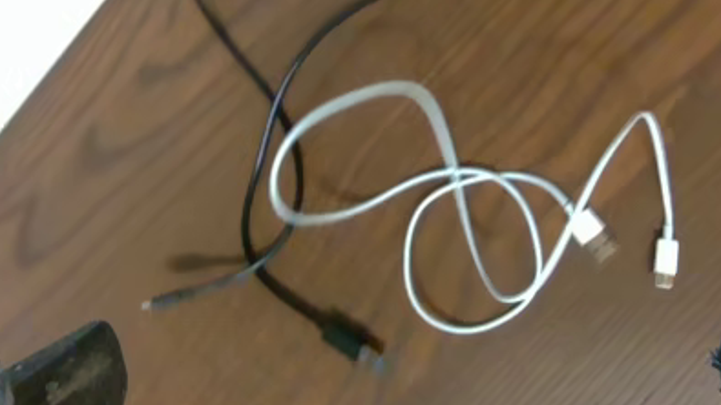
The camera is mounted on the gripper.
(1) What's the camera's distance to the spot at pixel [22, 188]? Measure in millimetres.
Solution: The spot at pixel [22, 188] sits about 470 millimetres away.
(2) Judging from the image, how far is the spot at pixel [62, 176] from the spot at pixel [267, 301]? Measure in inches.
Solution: Roughly 7.7 inches in a straight line.
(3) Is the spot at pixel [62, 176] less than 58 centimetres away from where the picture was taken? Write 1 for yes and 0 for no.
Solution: 1
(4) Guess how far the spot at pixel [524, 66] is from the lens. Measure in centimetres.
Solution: It's 32.4 centimetres away.
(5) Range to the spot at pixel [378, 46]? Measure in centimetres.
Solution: The camera is 35.9 centimetres from the spot at pixel [378, 46].
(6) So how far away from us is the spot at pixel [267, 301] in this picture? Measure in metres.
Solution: About 0.385 metres.
